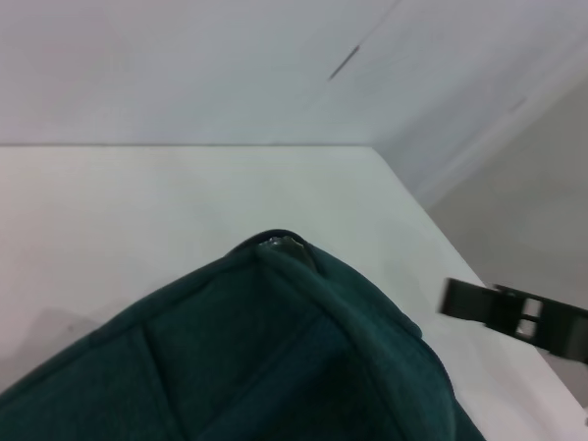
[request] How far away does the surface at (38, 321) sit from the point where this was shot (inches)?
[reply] Looking through the camera, the surface at (38, 321) is about 13.8 inches away.
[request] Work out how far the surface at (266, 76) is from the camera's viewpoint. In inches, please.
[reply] The z-distance from the camera to the surface at (266, 76) is 21.1 inches.
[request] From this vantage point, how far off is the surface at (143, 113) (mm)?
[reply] From the viewpoint of this photo, the surface at (143, 113) is 479 millimeters away.
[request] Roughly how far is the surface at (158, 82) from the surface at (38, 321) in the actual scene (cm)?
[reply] Measured in 3D, the distance from the surface at (158, 82) to the surface at (38, 321) is 19.9 centimeters.
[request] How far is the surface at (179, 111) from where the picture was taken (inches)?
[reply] The surface at (179, 111) lies at roughly 19.9 inches from the camera.
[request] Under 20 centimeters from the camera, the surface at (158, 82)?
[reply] no
